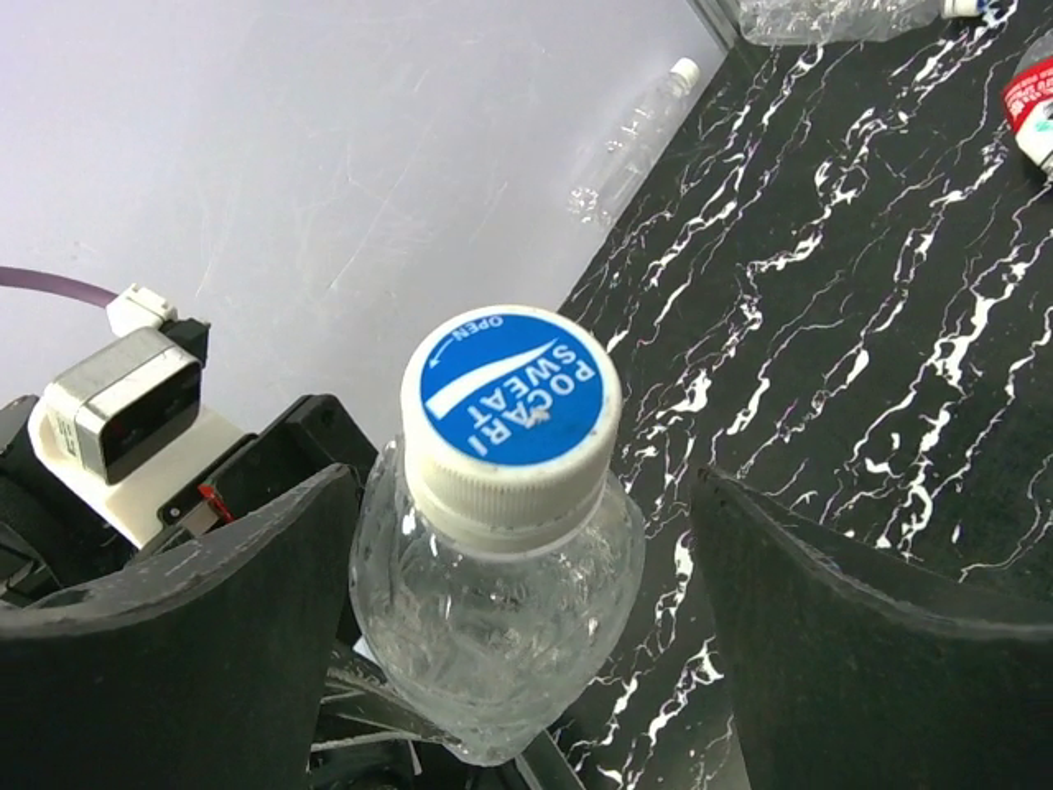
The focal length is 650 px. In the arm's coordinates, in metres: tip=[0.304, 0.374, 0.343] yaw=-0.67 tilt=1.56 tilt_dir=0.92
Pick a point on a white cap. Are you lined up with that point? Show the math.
White cap: pixel (510, 387)
Spot straight below the gripper: (955, 721)
Error right in the image ≈ 0.042 m, ignoring height (the point only appears left of the landing spot because of the viewpoint)
Error up in the image ≈ -0.023 m, ignoring height (the point only appears above the landing spot because of the viewpoint)
Image right, in the arm's axes = (cos(yaw), sin(yaw)) = (cos(-0.67), sin(-0.67)) = (0.784, -0.621)
Image up, in the arm's axes = (-sin(yaw), cos(yaw)) = (0.621, 0.784)
Move = error right × image right + error up × image up = 0.042 × (0.784, -0.621) + (-0.023) × (0.621, 0.784) = (0.019, -0.044) m
Goal = tip + move = (0.304, 0.374) + (0.019, -0.044) = (0.323, 0.330) m
Distance to move = √(0.019² + (-0.044)²) = 0.048 m
Lined up (within 0.02 m)? 0.048 ≥ 0.02, so no
